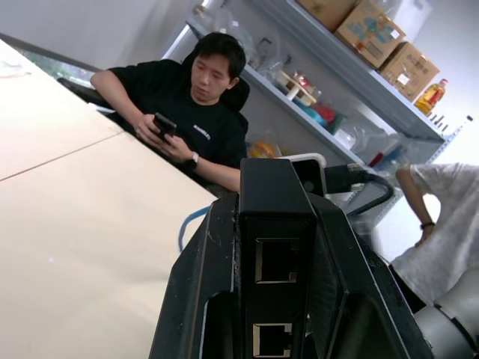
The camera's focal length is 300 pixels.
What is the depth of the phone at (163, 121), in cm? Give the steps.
Real span ≈ 6.4 cm
Edge pixels: (161, 114), (168, 134)
Apparent span = √((168 − 161)² + (134 − 114)²) = 21 px
Depth = focal length × real span ÷ apparent span = 300 × 6.4 ÷ 21 = 91.4 cm
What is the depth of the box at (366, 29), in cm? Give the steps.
Real span ≈ 27.4 cm
Edge pixels: (349, 14), (392, 51)
Apparent span = √((392 − 349)² + (51 − 14)²) = 57 px
Depth = focal length × real span ÷ apparent span = 300 × 27.4 ÷ 57 = 144.2 cm
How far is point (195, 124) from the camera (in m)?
1.099
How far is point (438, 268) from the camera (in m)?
1.066
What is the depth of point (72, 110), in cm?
57.8
